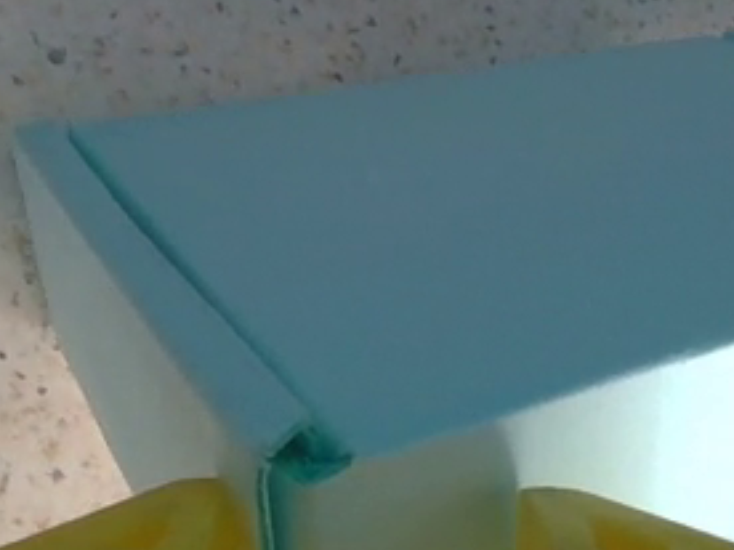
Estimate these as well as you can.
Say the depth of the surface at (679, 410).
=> Depth: 10.1 cm.
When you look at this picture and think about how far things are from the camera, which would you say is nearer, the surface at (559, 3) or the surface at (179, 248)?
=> Looks like the surface at (179, 248).
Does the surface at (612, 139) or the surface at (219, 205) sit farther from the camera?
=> Probably the surface at (612, 139).
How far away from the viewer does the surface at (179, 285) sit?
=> It's 11.5 cm away.
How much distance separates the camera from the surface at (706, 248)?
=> I'd say 12.1 cm.
